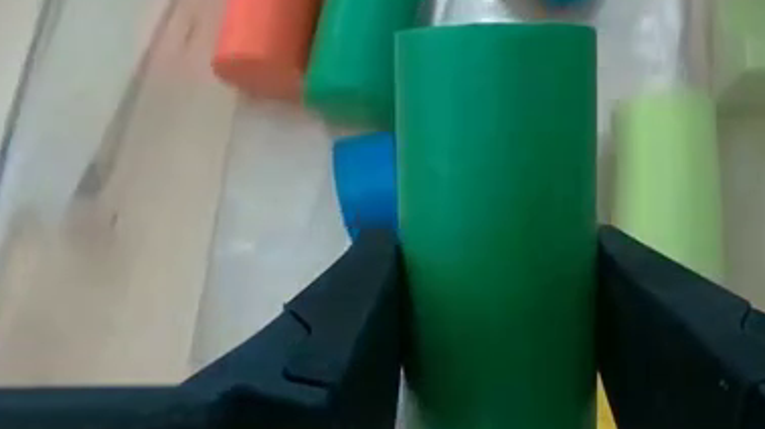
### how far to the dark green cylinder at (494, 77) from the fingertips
0.039 m

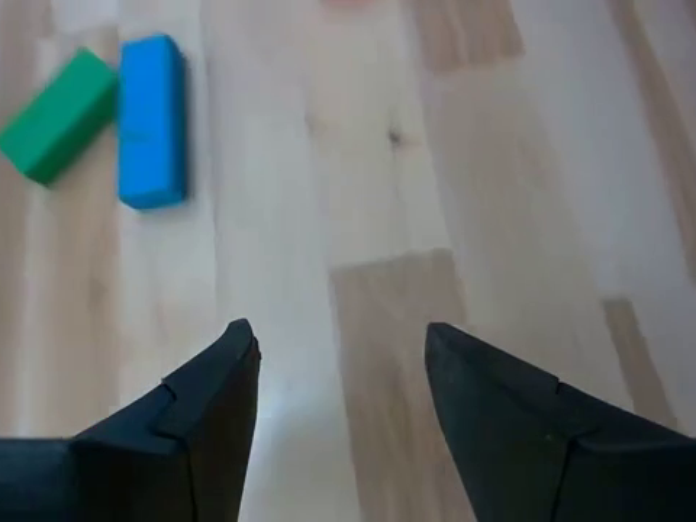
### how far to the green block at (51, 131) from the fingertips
0.170 m

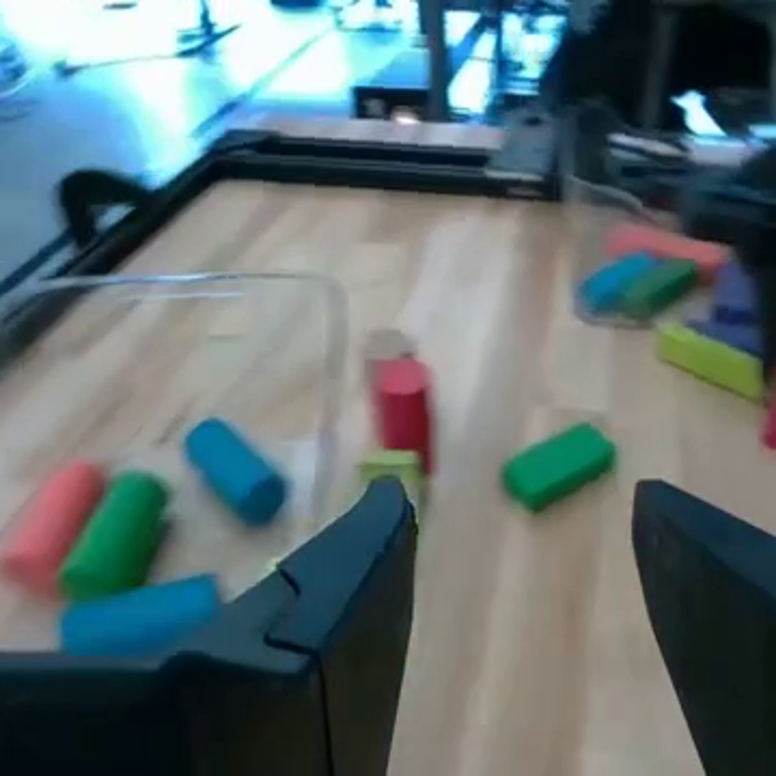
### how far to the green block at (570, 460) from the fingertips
0.273 m

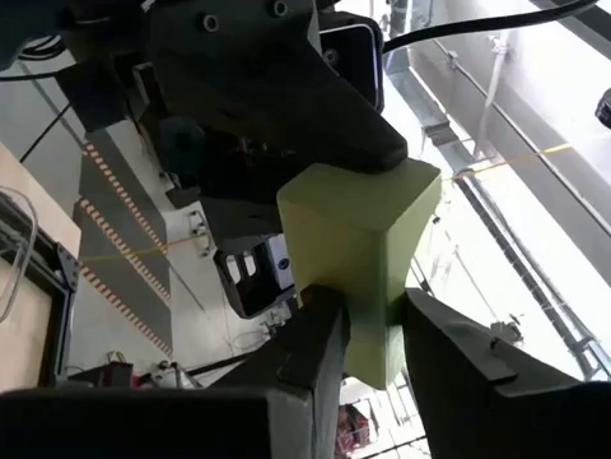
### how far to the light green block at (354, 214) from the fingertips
0.032 m

